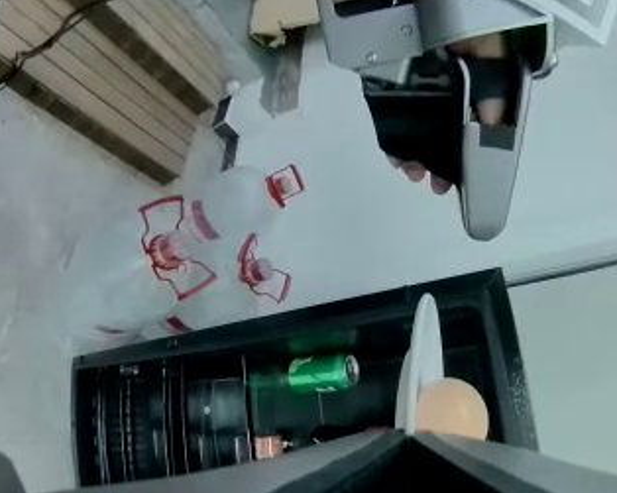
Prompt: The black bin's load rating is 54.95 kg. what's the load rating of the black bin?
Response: The black bin is rated for 54.95 kg.

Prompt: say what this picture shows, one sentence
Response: A gripper's view over a black bin holding a can and other items, with clear red-handled bottles beside it and another hand-held device above.

Prompt: Tell me the distance from the viewpoint to the green can at (x=323, y=366). Measure in cm. No need to be exact.
Response: 49 cm

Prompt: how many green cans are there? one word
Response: One

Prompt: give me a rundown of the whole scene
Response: A black open bin sits on a white surface with a green can and a few other items inside, and a gripper's jaws are at the bottom edge near a white plate-like piece and a pale orange rounded object. Large clear bottles with red handles stand to the left of the white surface. At the top, a hand is partly visible behind a grey and black device.

